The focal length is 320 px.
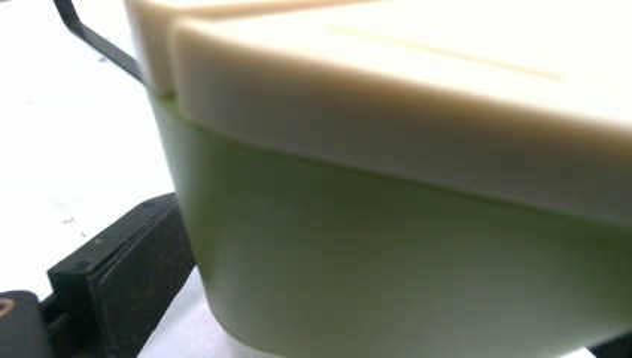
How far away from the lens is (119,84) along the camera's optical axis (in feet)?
0.712

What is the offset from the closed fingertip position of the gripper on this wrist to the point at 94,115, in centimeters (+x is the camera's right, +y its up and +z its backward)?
(-14.4, 4.6, -8.1)

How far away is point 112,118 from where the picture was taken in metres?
0.194

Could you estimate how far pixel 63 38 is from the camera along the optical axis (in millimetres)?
245

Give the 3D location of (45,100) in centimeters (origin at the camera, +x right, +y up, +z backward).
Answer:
(-16.7, 4.8, -19.7)

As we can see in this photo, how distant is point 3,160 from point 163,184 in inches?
3.23

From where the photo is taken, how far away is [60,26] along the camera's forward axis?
0.256 meters

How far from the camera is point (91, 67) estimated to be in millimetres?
225

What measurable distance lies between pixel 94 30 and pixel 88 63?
0.163ft

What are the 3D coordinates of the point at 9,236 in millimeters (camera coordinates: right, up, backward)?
(-133, -25, -139)

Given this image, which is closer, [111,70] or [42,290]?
[42,290]

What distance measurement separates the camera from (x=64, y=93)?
0.204 meters

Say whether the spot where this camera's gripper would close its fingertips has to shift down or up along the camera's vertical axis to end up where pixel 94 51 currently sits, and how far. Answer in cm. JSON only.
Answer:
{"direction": "up", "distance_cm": 10.2}

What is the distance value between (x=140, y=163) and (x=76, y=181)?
0.030 m

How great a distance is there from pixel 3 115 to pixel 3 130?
0.046ft

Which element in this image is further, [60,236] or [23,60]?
[23,60]

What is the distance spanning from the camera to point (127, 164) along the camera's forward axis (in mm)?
173

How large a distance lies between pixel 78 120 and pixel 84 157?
34 millimetres

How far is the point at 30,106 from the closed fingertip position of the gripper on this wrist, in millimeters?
204

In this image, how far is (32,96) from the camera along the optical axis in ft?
0.652

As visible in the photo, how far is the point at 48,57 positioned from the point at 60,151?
0.103 m

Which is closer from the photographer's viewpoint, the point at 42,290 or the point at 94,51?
the point at 42,290

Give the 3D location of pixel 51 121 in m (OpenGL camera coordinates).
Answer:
(-0.154, 0.034, -0.187)

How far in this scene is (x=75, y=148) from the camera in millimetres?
176
